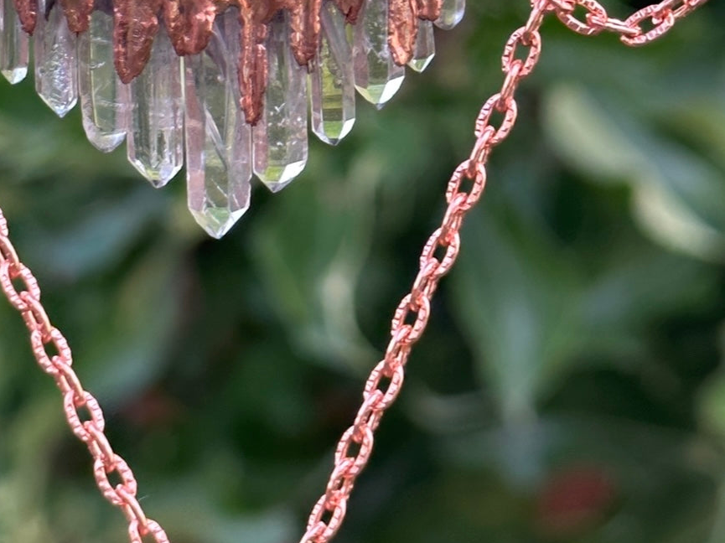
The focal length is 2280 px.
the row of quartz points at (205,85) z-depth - 20.9 centimetres
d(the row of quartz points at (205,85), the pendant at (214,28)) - 0.6 centimetres
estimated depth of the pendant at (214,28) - 20.5 centimetres
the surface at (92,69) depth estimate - 20.7 centimetres
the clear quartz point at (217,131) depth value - 21.0 centimetres
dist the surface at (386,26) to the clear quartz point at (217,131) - 1.9 centimetres
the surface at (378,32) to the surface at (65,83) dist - 2.9 centimetres
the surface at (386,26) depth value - 20.5 centimetres
